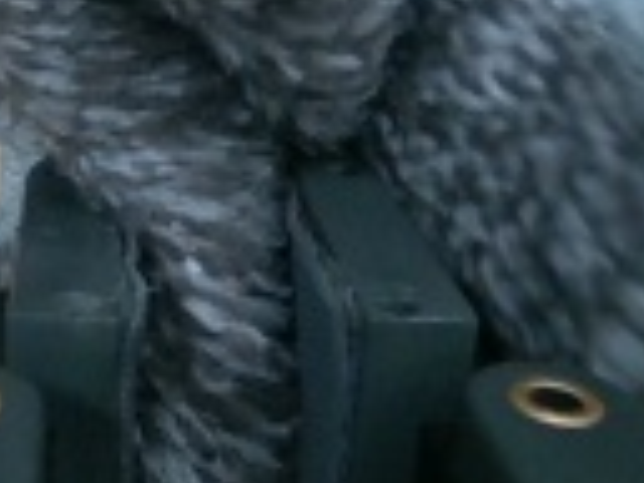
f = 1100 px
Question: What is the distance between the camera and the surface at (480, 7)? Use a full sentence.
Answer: The surface at (480, 7) lies at roughly 8.7 centimeters from the camera.

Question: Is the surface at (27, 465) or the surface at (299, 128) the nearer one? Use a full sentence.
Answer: For the surface at (27, 465) versus the surface at (299, 128), closer to the camera is the surface at (27, 465).

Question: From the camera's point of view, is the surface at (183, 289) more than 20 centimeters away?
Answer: No

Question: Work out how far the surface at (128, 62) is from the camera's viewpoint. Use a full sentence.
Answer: Seen from the camera, the surface at (128, 62) lies at a depth of 8.5 centimeters.

